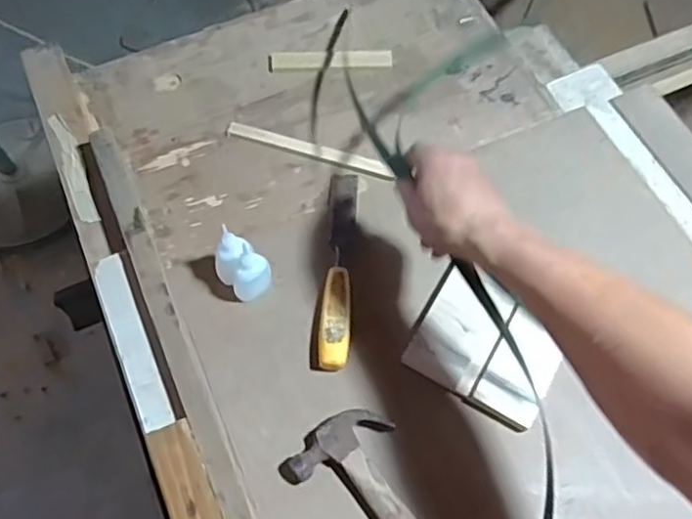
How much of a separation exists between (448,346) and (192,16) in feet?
5.958

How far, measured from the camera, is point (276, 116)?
78.8 cm

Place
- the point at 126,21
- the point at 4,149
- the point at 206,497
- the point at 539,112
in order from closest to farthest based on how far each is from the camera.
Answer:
1. the point at 206,497
2. the point at 539,112
3. the point at 4,149
4. the point at 126,21

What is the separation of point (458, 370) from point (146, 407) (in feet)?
1.008

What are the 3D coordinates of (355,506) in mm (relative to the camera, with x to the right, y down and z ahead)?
(9, 232, 577)

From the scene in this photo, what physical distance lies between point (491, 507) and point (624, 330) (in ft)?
0.884

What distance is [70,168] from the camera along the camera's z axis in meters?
0.717

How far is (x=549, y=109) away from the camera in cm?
80.3

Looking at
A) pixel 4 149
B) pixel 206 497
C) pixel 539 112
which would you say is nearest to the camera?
pixel 206 497

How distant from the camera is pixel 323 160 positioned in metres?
0.752

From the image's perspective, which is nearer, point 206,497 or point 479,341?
point 206,497

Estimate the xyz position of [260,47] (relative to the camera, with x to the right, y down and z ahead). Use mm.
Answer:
(-116, -287, 841)

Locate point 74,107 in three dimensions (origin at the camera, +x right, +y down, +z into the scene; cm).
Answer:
(-33.8, -19.0, 77.0)

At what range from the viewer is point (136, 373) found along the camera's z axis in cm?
59.3

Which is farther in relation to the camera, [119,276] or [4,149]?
[4,149]

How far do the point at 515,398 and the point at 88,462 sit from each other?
1196mm

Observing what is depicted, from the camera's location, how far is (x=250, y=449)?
59.8cm

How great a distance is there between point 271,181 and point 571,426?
42.7cm

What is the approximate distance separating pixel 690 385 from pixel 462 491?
28.9 centimetres

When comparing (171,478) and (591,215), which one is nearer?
(171,478)

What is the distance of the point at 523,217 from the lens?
757mm

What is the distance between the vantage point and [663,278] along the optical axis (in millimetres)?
702

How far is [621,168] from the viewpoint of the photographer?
750 mm
